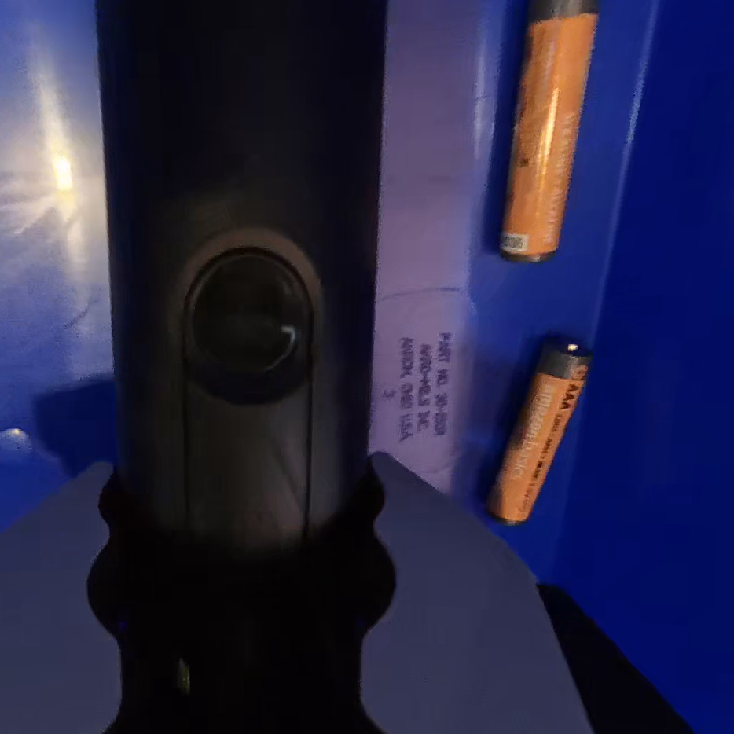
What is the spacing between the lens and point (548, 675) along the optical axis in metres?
0.08

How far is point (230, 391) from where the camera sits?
0.314 feet

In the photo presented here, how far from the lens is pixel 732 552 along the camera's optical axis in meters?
0.13

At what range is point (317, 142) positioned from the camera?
98 mm

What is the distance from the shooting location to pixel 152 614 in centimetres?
9.9

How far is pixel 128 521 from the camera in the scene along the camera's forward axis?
0.10 metres

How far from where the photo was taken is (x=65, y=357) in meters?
0.13

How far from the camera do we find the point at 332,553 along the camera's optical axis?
10.5 centimetres

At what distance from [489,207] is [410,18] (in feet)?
0.12

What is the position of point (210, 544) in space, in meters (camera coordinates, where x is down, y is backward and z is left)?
(0.029, -0.097, 0.025)

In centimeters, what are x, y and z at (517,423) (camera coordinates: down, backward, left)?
(1.5, -15.3, -3.3)

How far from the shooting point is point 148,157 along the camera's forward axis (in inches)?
3.71

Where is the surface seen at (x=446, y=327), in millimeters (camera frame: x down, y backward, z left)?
(-6, -145, -15)
